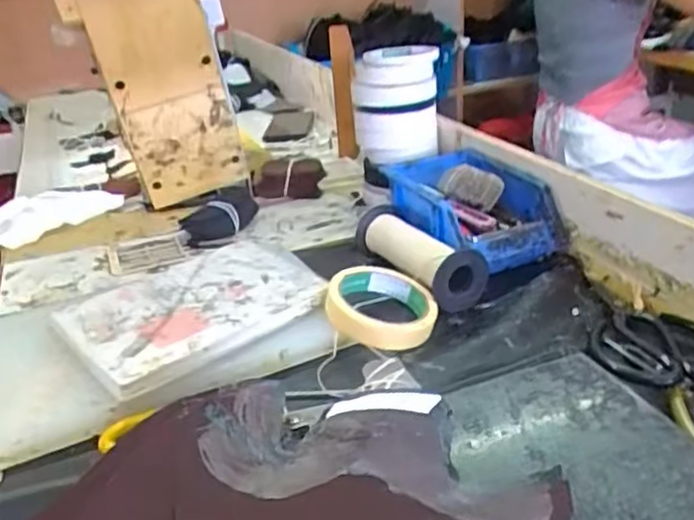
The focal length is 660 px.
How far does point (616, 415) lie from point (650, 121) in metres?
1.514

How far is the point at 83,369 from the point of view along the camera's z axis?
1.697ft

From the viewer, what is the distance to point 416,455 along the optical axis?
37.2 cm

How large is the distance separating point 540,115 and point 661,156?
353 mm

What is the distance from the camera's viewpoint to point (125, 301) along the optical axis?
23.61 inches

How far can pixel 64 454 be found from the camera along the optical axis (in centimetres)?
46.3

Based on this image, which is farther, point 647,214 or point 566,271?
point 566,271

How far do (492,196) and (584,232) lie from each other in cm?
9.8

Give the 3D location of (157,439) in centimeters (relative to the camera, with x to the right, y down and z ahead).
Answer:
(-11.4, 10.8, 39.7)

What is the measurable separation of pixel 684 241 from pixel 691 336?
0.078 meters

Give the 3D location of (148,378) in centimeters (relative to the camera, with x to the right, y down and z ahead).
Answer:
(-14.7, 8.8, 48.9)

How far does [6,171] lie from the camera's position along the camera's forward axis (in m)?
1.801

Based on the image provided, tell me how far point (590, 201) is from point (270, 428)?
392 millimetres

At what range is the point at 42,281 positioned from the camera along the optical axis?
0.708m

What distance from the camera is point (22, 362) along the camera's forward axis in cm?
54.6

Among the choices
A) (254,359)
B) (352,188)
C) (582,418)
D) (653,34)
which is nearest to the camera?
(582,418)

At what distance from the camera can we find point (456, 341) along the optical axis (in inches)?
22.32

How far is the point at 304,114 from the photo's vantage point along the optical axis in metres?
1.449

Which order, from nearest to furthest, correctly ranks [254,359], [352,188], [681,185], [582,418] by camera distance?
[582,418] < [254,359] < [352,188] < [681,185]

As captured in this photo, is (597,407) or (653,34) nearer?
(597,407)

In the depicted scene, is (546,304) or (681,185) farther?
(681,185)

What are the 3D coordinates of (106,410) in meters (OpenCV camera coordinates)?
(-0.174, 0.109, 0.478)

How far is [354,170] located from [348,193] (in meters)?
0.141
